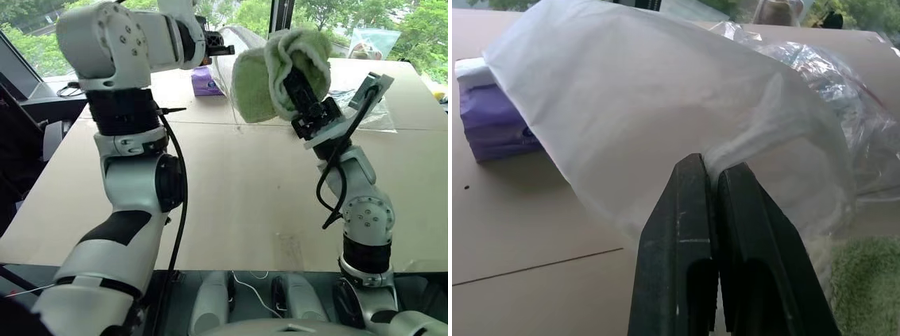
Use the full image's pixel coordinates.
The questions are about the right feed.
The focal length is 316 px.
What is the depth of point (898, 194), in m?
0.359
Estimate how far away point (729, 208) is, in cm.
7.0
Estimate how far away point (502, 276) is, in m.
0.230
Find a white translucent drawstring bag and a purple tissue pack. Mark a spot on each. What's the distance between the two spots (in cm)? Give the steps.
White translucent drawstring bag: pixel (655, 106), depth ≈ 12.2 cm
Purple tissue pack: pixel (493, 122), depth ≈ 24.9 cm
Difference across the image ≈ 13.9 cm
Depth difference = 24.9 - 12.2 = 12.7 cm
Total distance = √(difference across the image² + depth difference²) = √(13.9² + 12.7²) = 18.8 cm
